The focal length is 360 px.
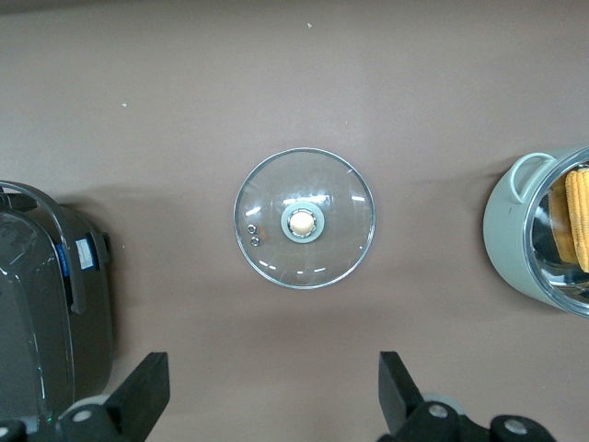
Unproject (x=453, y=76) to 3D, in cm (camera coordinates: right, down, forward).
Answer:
(25.5, -24.3, 58.0)

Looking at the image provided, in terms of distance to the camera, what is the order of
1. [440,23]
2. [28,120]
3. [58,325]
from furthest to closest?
[28,120], [440,23], [58,325]

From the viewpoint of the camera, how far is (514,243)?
0.492 meters

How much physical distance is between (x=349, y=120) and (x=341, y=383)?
457 millimetres

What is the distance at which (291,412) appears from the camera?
2.091 ft

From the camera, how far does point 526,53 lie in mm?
573

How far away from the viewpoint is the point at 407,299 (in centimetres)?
61.3

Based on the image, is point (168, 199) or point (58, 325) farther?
point (168, 199)

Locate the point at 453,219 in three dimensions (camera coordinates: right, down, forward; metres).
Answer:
(0.263, -0.009, 0.599)

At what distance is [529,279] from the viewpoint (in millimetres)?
482

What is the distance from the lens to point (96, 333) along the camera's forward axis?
55.4cm

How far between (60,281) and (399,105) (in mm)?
575

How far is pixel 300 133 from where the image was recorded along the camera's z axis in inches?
23.58

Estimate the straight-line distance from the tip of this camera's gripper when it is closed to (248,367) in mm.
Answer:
514

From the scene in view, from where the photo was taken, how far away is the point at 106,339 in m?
0.583

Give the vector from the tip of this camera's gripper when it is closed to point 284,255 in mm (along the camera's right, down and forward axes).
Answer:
(-11, -10, 452)

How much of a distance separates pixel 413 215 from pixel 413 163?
0.288ft

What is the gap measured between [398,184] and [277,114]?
23.4cm

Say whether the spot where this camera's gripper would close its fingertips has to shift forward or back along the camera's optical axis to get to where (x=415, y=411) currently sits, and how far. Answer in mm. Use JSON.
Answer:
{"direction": "back", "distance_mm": 56}

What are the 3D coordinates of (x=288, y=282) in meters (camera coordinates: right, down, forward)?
(-0.015, 0.099, 0.619)

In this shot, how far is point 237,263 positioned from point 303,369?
22.1 cm

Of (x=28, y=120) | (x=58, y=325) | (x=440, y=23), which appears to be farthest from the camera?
(x=28, y=120)

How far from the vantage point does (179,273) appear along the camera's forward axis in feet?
2.056

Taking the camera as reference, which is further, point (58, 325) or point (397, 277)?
point (397, 277)

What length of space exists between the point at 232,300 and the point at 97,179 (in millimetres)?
318

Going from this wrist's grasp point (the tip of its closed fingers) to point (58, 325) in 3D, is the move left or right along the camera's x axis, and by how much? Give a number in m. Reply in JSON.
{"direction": "left", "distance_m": 0.313}
